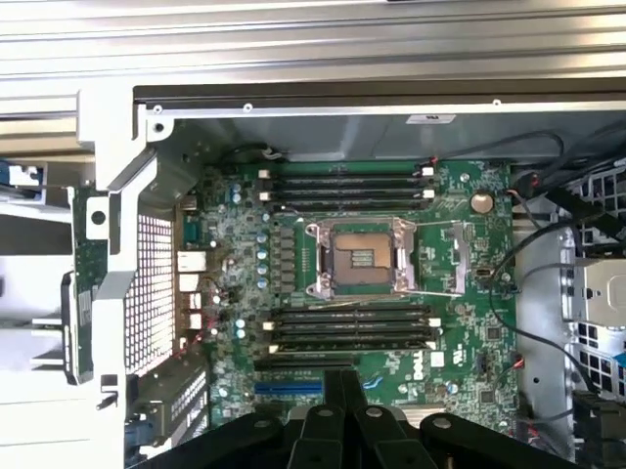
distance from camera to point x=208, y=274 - 357 mm
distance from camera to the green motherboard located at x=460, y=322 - 354 mm
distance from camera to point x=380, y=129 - 260 mm
